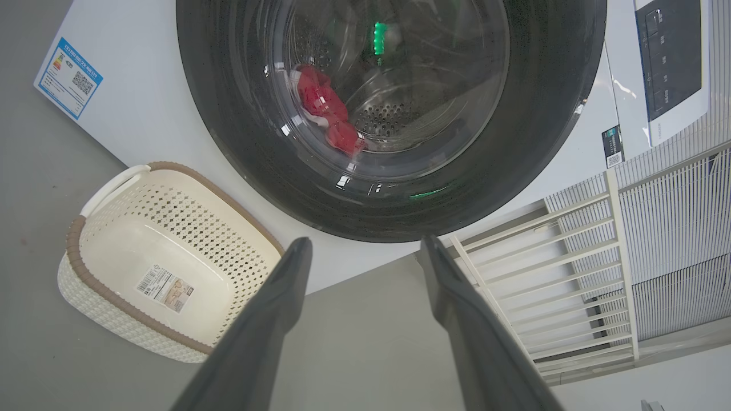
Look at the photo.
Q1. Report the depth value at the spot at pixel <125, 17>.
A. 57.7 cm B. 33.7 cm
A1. B.

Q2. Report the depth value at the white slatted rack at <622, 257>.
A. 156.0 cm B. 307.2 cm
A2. A.

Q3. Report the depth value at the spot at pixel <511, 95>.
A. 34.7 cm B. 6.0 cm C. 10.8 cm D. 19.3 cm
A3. A.

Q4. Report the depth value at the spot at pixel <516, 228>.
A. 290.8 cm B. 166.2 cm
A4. B.

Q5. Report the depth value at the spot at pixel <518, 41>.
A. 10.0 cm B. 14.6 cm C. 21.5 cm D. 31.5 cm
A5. D.

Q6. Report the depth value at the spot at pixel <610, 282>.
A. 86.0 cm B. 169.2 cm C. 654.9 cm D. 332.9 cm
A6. B.

